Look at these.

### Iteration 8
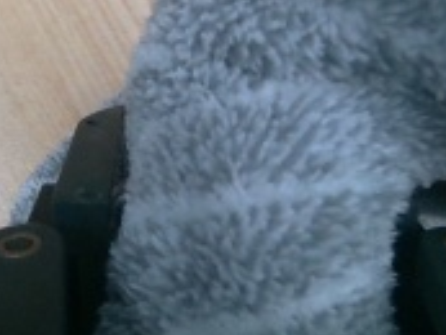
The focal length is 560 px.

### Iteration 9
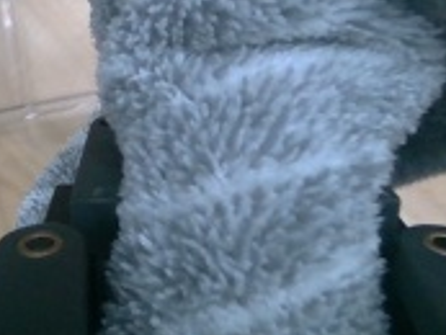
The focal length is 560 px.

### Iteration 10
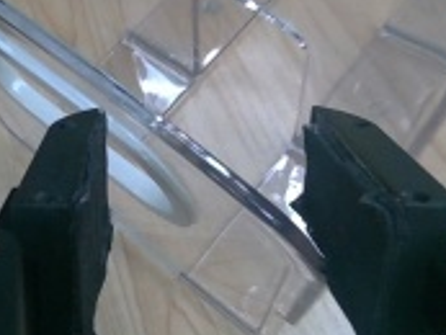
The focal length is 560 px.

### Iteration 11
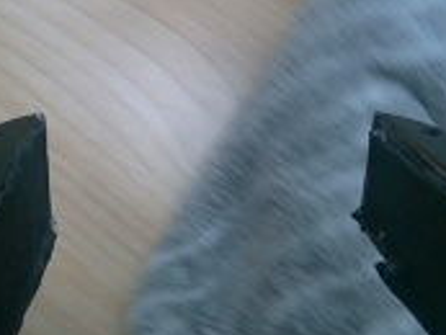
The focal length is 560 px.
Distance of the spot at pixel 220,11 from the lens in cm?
20.6

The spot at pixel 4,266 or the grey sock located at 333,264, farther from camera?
grey sock located at 333,264

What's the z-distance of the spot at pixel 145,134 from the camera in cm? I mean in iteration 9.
7.5

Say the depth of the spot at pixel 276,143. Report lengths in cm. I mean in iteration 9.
7.3

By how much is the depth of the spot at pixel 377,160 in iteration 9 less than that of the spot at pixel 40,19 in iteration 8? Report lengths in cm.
6.4

